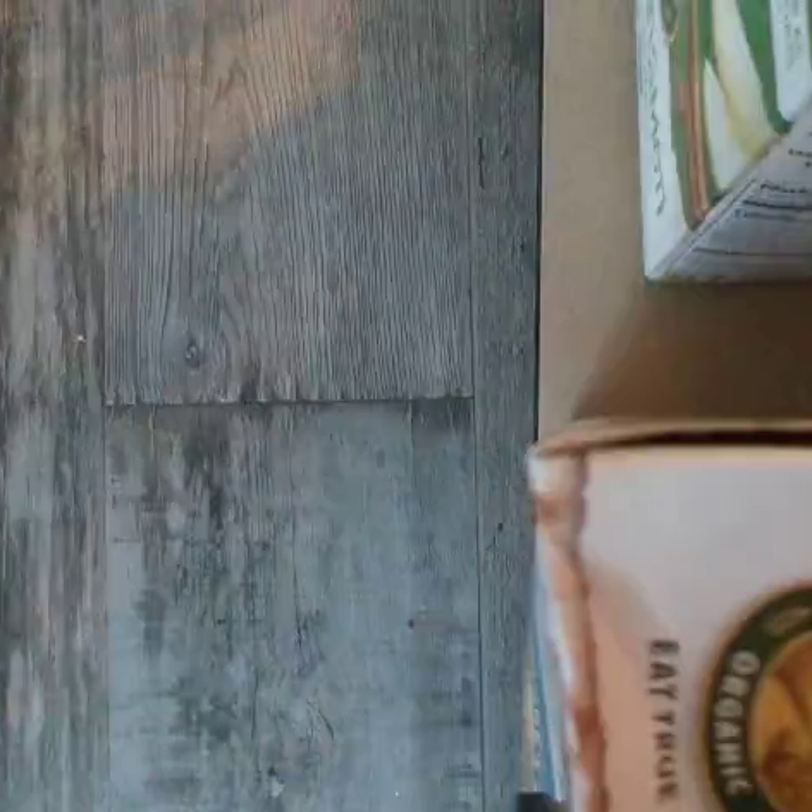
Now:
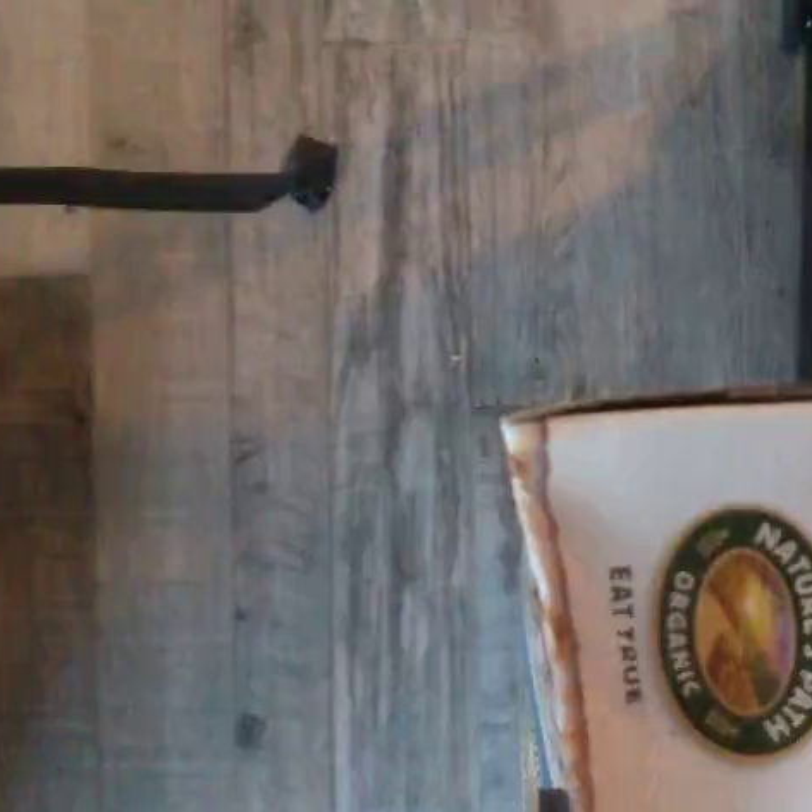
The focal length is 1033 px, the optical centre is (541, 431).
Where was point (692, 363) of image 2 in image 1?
[404, 345]
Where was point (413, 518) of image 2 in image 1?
[24, 554]
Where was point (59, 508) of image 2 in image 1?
out of view
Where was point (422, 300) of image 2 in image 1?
[37, 257]
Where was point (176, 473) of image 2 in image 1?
out of view
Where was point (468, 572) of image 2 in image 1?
[97, 627]
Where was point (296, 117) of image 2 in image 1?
out of view
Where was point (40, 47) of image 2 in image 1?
out of view
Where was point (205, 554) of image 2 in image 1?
out of view
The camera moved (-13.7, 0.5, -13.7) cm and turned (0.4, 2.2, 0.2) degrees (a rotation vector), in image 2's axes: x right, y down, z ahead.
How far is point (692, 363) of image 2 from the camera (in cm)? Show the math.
In image 1: (404, 345)
Lens distortion: small
Corrected for the turn = (404, 345) rotated by (-0.4, -2.2, -0.2) degrees = (363, 352)
Parallax in x = 363 − 692 = -329 px
Pixels from centre = 363 − 541 = -178 px
Depth = (focal length × move right − pixels from centre × move ahead) ÷ parallax = (1033 × (-13.7) − (-178) × (-13.7)) ÷ (-329) = (-14152.1 − 2438.6) ÷ (-329) = -16590.7 ÷ (-329) = 50.4 cm
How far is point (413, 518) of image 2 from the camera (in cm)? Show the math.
In image 1: (24, 554)
Lens distortion: small
Corrected for the turn = (24, 554) rotated by (-0.4, -2.2, -0.2) degrees = (-27, 566)
Parallax in x = -27 − 413 = -440 px
Pixels from centre = -27 − 541 = -568 px
Depth = (focal length × move right − pixels from centre × move ahead) ÷ parallax = (1033 × (-13.7) − (-568) × (-13.7)) ÷ (-440) = (-14152.1 − 7781.6) ÷ (-440) = -21933.7 ÷ (-440) = 49.8 cm
